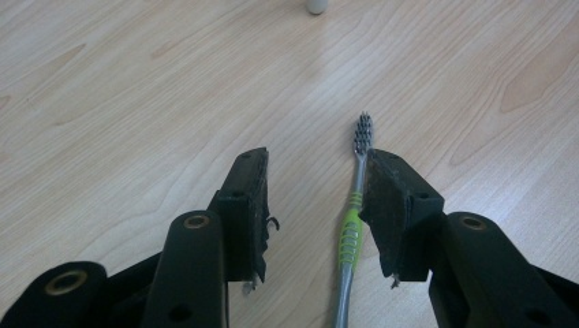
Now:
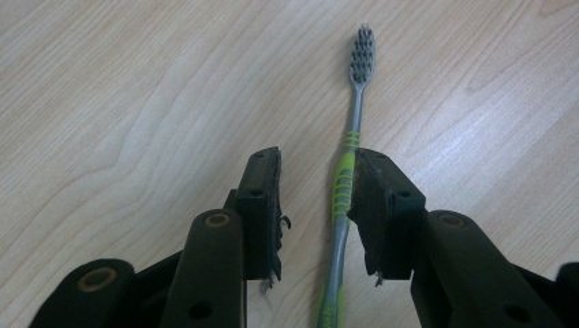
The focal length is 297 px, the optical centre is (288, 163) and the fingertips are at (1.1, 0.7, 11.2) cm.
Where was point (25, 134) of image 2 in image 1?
[90, 182]
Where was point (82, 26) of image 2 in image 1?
[151, 105]
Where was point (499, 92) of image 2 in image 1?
[476, 167]
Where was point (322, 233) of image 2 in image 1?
[330, 281]
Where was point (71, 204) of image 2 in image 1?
[114, 242]
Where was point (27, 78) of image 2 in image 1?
[103, 140]
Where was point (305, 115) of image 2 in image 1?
[317, 178]
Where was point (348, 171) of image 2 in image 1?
[353, 224]
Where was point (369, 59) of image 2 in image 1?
[368, 137]
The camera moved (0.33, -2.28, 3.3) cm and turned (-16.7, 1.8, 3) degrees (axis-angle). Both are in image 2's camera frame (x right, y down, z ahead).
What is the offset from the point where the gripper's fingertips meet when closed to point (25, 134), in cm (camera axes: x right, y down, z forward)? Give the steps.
Same point in image 1: (90, 182)
Lens distortion: small
Corrected for the turn = (90, 182) rotated by (16.7, -1.8, -3) degrees = (71, 105)
Shift in x = 71 - 25 = 46 px
Pixels from centre = 71 - 288 = -217 px
Depth = (focal length * move right - pixels from centre * move ahead) / shift = (297 * 0.33 - (-217) * 3.3) / 46 = (98.01 - (-716.1)) / 46 = 814.11 / 46 = 17.7 cm
Right of the camera: about -15.9 cm
Down from the camera: about -1.7 cm
From the fingertips = (right, down, depth) - fingertips = (-15.9, -1.7, 17.7) - (1.1, 0.7, 11.2) = (-17.0, -2.4, 6.5) cm
If I closed now, would that point be between the fingertips? no
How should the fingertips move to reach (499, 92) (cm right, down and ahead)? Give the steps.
Same point in image 1: (476, 167)
Lens distortion: small
Corrected for the turn = (476, 167) rotated by (16.7, -1.8, -3) degrees = (469, 69)
Shift in x = 469 - 499 = -30 px
Pixels from centre = 469 - 288 = 181 px
Depth = (focal length * move right - pixels from centre * move ahead) / shift = (297 * 0.33 - 181 * 3.3) / (-30) = (98.01 - 597.3) / (-30) = -499.29 / (-30) = 16.6 cm
Right of the camera: about 12.0 cm
Down from the camera: about -4.0 cm
From the fingertips = (right, down, depth) - fingertips = (12.0, -4.0, 16.6) - (1.1, 0.7, 11.2) = (10.9, -4.7, 5.4) cm
If I closed now, would that point be between the fingertips? no
